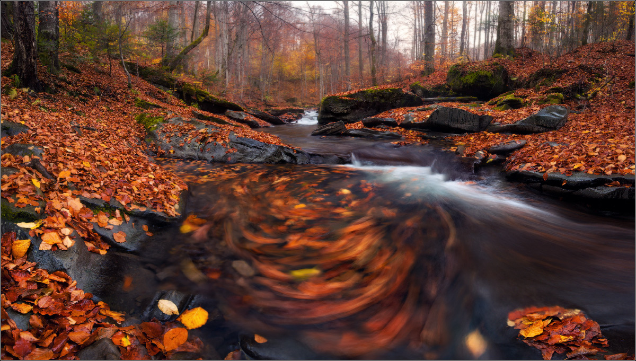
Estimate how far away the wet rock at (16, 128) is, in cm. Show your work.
Endpoints: (1, 128), (28, 128)
True span ≈ 34.3 cm
Apparent span = 28 − 1 = 27 px
Focal length ≈ 270 px
Distance = focal length × true span / apparent span = 270 × 34.3 / 27 = 343.0 cm
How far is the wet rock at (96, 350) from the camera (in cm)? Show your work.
Endpoints: (77, 354), (121, 354)
True span ≈ 28.2 cm
Apparent span = 121 − 77 = 44 px
Distance = focal length × true span / apparent span = 270 × 28.2 / 44 = 173.0 cm
